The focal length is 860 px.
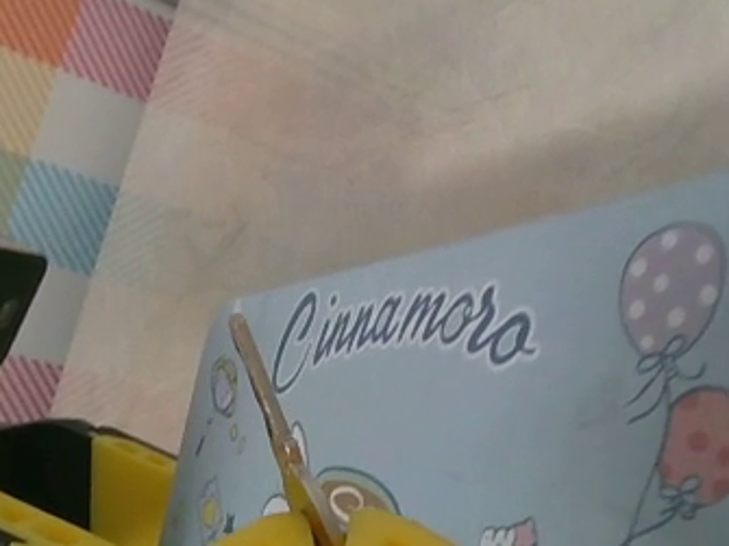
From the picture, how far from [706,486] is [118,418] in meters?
0.488

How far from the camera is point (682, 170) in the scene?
0.695 ft

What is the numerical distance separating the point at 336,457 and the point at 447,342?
3.6cm

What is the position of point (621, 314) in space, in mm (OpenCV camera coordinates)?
(33, 5, 113)

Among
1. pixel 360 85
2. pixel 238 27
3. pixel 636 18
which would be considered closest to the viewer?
pixel 636 18

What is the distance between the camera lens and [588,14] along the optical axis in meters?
0.259

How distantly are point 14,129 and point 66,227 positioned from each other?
3.95 inches

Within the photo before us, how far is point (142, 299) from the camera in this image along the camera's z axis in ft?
1.882

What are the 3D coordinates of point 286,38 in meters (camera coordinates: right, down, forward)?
(-0.045, -0.134, 0.481)

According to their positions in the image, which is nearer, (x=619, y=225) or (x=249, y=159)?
(x=619, y=225)

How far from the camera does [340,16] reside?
423 millimetres

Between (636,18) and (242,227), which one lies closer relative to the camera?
(636,18)

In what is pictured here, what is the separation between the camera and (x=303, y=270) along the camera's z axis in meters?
0.375

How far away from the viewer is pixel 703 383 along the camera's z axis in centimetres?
10.0

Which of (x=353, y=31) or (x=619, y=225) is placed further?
(x=353, y=31)

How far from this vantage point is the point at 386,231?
1.061 feet

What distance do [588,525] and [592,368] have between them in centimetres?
2.0

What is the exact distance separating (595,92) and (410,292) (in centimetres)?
12.1

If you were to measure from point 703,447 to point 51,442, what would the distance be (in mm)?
248

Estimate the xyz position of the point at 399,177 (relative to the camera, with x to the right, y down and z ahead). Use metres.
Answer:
(0.013, -0.037, 0.327)

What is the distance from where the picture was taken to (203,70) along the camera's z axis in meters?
0.615

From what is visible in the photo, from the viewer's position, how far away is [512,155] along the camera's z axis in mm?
272

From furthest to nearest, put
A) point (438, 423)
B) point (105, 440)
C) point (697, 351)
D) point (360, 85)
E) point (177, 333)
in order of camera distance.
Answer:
point (177, 333), point (360, 85), point (105, 440), point (438, 423), point (697, 351)
